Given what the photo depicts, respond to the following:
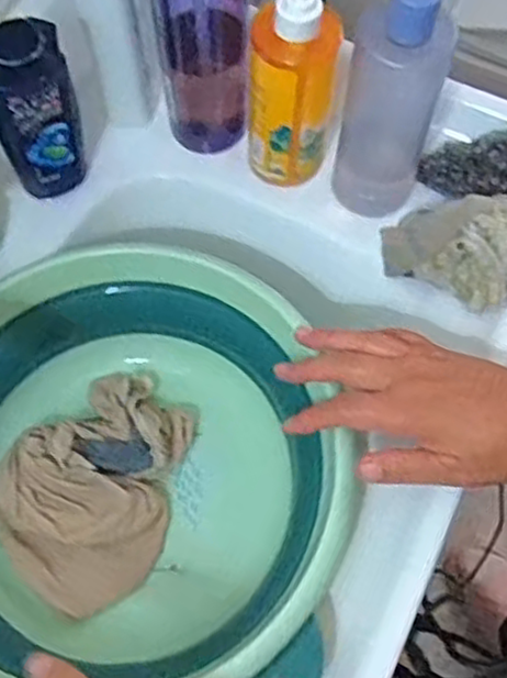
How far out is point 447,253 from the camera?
1.791ft

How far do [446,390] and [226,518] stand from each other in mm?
192

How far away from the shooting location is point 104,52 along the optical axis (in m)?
0.571

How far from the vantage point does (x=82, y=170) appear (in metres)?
0.622

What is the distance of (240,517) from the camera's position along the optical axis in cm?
56.6

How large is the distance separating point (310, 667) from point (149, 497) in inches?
6.92

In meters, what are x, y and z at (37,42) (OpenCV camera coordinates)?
(-0.139, -0.191, 0.480)

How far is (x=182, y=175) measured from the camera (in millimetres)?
641

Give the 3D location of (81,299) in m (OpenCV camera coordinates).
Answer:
(-0.133, -0.031, 0.591)

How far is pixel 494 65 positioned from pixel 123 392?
34.27 inches

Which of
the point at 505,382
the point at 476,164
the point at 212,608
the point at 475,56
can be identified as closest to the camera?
the point at 505,382

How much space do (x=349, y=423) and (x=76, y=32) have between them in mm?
342

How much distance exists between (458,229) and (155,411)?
0.262 m

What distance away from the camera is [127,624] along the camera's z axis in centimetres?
54.2

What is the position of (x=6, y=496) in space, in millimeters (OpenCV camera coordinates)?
(-178, 112, 559)

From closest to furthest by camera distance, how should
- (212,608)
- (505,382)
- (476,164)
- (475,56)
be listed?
(505,382), (212,608), (476,164), (475,56)

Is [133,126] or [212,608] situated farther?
[133,126]

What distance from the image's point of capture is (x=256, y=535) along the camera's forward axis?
550mm

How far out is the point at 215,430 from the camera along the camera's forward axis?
0.611 m

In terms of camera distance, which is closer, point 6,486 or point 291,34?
point 291,34

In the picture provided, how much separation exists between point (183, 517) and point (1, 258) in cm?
25.0

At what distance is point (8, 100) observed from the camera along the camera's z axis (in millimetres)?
507
